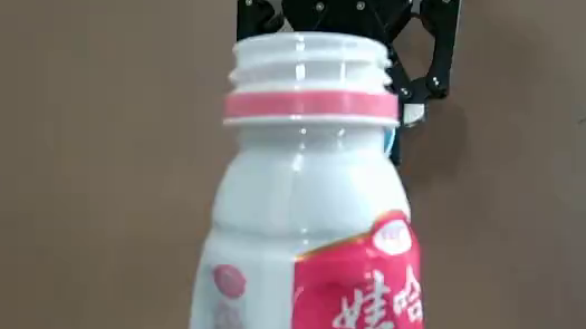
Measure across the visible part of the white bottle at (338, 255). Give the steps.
Physical size ~ 4.6 cm
Edge pixels: (202, 255), (418, 255)
Size in pixels = 418 - 202 = 216 px
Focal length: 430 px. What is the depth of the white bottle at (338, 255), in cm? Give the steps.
Distance = focal length * physical size / size in pixels = 430 * 4.6 / 216 = 9.2 cm
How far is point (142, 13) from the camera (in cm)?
38.4
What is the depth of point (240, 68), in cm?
9.4
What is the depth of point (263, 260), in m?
0.084
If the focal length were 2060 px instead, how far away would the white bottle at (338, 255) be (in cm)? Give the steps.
Distance = focal length * physical size / size in pixels = 2060 * 4.6 / 216 = 43.9 cm
